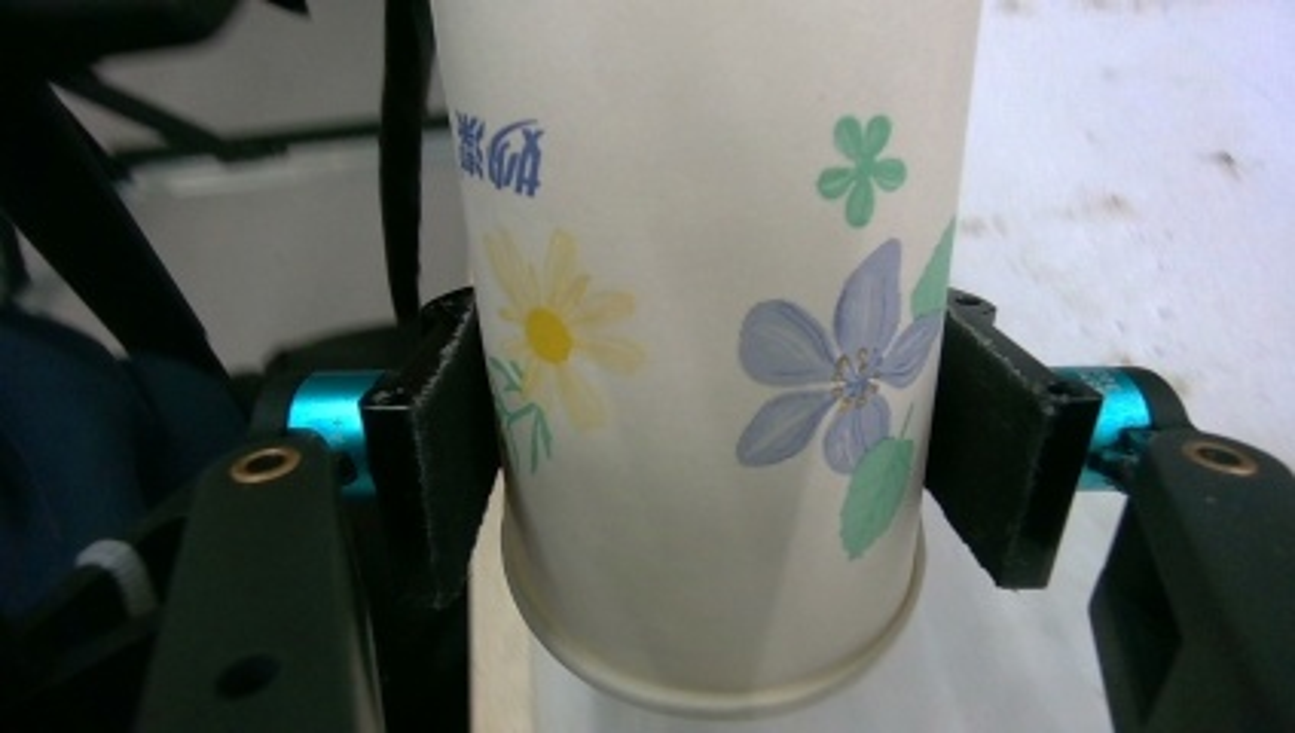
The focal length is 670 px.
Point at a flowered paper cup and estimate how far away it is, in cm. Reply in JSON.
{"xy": [707, 145], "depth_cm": 6.2}
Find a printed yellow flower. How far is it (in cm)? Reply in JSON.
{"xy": [560, 313], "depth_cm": 7.2}
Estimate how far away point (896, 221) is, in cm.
6.9
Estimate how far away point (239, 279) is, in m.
1.21
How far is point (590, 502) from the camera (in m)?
0.08
